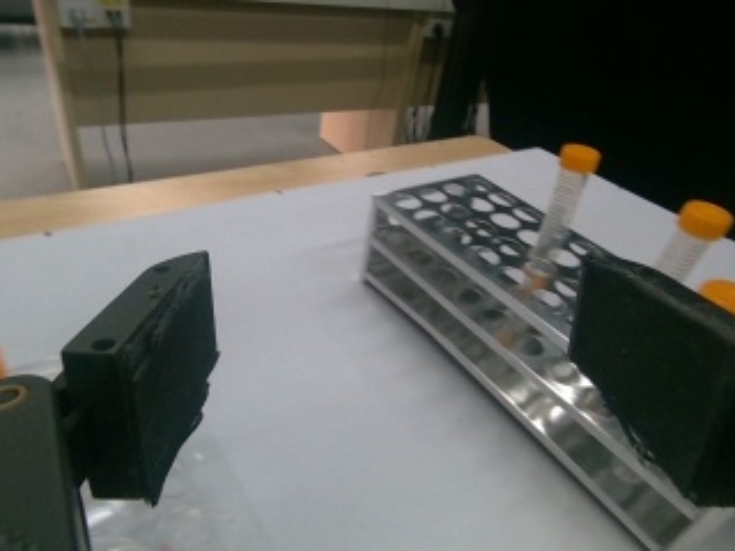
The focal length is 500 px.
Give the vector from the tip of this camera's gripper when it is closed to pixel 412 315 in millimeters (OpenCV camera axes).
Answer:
(25, 25, 223)

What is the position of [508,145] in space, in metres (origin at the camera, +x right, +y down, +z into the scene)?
(0.425, -0.393, 1.531)

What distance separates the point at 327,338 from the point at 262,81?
1431 millimetres

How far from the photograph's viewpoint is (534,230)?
1.074 feet

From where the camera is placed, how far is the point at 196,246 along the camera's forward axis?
383mm

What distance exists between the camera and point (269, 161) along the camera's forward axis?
6.876ft

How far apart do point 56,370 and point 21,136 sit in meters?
2.322

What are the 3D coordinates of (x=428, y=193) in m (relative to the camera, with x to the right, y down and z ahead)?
(0.042, -0.057, 0.353)

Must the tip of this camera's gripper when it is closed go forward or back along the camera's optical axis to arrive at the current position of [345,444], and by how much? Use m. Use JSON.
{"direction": "forward", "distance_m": 0.148}

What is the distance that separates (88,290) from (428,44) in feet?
5.605

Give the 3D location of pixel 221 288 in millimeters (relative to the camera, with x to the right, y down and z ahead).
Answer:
(-103, 9, 348)

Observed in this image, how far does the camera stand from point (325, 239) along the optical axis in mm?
420

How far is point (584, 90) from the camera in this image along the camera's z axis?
1264 mm

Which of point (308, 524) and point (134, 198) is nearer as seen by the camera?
point (308, 524)

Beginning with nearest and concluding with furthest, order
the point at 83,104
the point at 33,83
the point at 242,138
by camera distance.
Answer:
the point at 83,104
the point at 242,138
the point at 33,83

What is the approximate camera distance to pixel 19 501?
0.148 feet

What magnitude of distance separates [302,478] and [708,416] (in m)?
0.201

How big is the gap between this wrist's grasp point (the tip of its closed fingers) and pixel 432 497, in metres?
0.171

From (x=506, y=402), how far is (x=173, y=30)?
1455 mm

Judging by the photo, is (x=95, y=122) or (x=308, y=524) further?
(x=95, y=122)

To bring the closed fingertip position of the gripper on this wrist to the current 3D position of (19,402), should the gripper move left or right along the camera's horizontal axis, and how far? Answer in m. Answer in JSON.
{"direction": "left", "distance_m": 0.047}

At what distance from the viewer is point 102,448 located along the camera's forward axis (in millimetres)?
66

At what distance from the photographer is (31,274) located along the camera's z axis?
327 millimetres

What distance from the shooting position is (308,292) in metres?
0.359

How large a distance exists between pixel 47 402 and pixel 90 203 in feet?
1.472

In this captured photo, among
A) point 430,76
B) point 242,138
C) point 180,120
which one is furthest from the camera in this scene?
point 242,138

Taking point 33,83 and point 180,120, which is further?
point 33,83
